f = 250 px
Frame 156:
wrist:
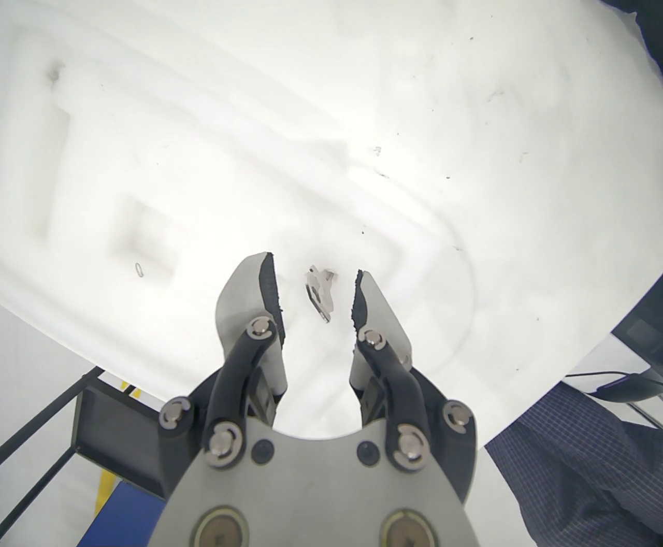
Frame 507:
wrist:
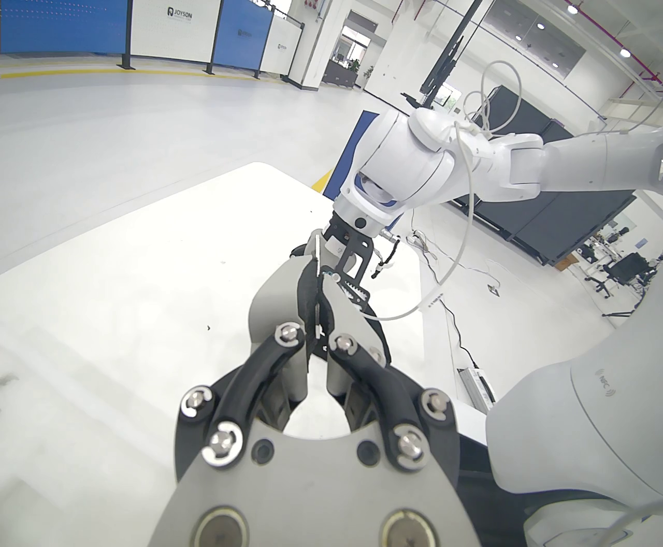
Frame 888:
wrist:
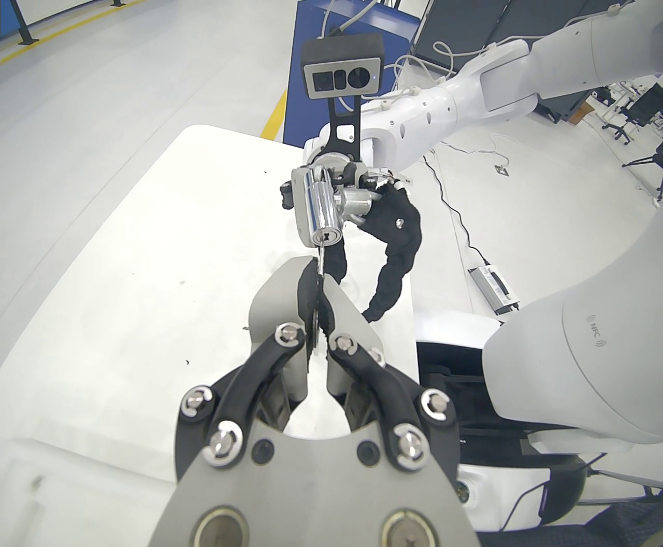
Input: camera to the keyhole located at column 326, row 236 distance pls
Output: 14.3 centimeters
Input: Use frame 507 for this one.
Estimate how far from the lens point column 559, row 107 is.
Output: 459.5 centimeters
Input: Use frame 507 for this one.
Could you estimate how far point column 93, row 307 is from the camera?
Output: 29.1 centimeters
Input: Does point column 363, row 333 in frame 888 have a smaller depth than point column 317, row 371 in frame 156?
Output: yep
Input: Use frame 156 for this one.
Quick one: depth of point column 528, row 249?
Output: 16.9 centimeters
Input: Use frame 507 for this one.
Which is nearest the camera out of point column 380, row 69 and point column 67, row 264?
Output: point column 67, row 264
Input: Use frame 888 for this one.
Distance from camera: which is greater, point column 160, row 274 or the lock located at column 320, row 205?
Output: point column 160, row 274
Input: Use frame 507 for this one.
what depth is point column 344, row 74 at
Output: 600.7 centimeters
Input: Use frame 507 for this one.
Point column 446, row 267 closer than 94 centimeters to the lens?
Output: nope
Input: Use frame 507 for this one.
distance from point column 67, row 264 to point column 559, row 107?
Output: 766.2 centimeters
